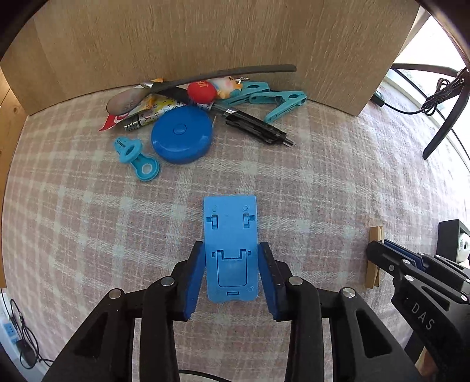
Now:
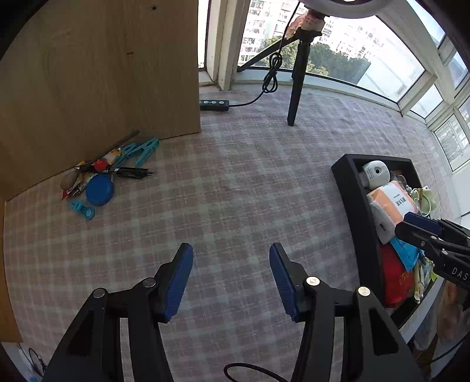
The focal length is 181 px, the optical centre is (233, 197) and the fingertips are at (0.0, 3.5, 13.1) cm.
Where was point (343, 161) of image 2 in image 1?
[452, 224]
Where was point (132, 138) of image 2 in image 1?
[270, 73]
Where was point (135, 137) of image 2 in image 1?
[275, 75]
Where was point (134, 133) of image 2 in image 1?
[282, 66]
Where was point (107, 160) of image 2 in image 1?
[218, 88]
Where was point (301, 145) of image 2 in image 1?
[428, 186]
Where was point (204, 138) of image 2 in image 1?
[360, 128]
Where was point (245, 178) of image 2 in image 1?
[392, 208]
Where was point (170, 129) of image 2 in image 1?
[328, 92]
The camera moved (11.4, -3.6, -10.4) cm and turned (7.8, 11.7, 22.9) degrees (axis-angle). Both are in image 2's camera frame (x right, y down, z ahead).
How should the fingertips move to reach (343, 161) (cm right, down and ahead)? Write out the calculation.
Match in image 1: (452, 224)
Lens distortion: too large to triangulate
Depth ≈ 27.1 cm
Right of the camera ≈ 19.2 cm
Down from the camera ≈ -6.3 cm
From the fingertips = (right, down, depth) − fingertips = (19.2, -6.3, 27.1) − (0.0, 3.5, 13.1) = (19.2, -9.8, 14.0) cm
Would closing now pinch that exact spot? no
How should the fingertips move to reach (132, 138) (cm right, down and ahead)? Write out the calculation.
Match in image 1: (270, 73)
Lens distortion: too large to triangulate
Depth ≈ 24.2 cm
Right of the camera ≈ -16.0 cm
Down from the camera ≈ -9.3 cm
From the fingertips = (right, down, depth) − fingertips = (-16.0, -9.3, 24.2) − (0.0, 3.5, 13.1) = (-16.0, -12.8, 11.1) cm
Would closing now pinch that exact spot? no
